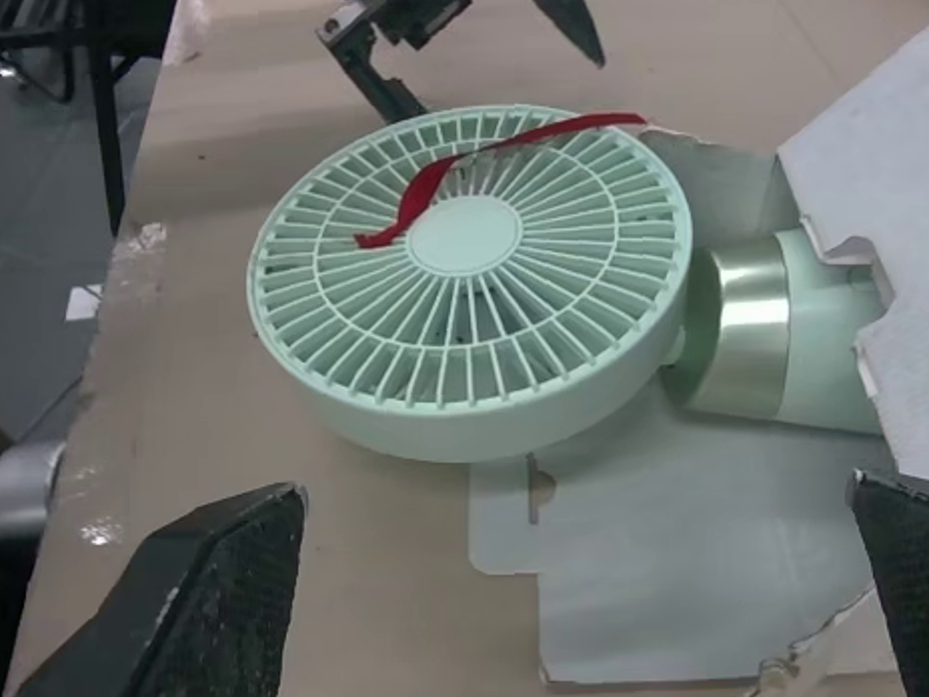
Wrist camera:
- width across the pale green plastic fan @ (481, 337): 13.7 cm
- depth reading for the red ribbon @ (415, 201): 26.9 cm
